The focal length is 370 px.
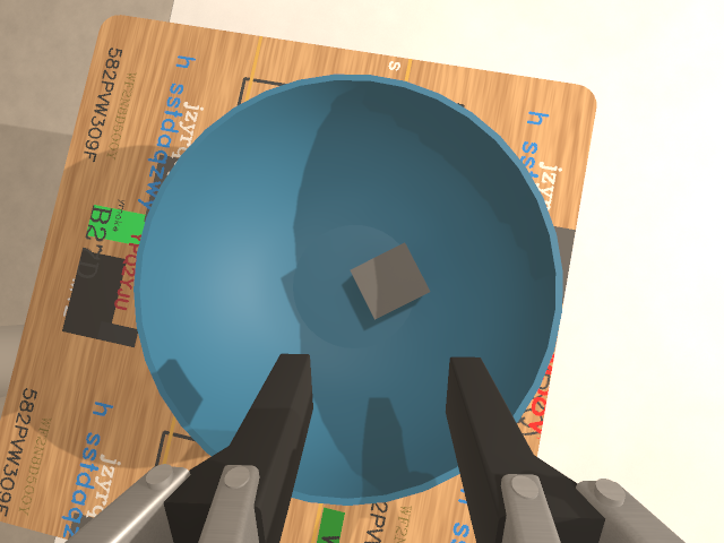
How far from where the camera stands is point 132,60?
0.865ft

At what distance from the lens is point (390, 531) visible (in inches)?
9.06

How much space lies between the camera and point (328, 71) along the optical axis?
0.833ft

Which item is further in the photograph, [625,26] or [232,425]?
[625,26]

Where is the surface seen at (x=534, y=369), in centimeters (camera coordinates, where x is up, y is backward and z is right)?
(-4.3, -16.3, 7.5)

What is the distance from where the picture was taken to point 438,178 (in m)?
0.212

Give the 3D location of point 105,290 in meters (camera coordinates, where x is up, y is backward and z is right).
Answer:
(-0.013, -0.253, -0.173)

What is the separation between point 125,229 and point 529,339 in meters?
0.261

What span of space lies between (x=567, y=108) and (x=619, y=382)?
0.177m

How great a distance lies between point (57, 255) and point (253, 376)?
0.170m

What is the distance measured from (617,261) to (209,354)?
0.823 ft

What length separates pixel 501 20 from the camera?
0.252 meters

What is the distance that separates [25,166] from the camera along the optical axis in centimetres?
116.8

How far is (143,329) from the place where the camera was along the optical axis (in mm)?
173

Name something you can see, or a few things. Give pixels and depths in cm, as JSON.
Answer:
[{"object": "bowl", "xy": [289, 284], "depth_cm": 24.0}, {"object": "block", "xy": [389, 281], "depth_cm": 21.0}]

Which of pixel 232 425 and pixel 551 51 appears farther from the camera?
pixel 551 51

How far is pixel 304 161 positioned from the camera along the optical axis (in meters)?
0.219

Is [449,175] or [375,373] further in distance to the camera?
[375,373]
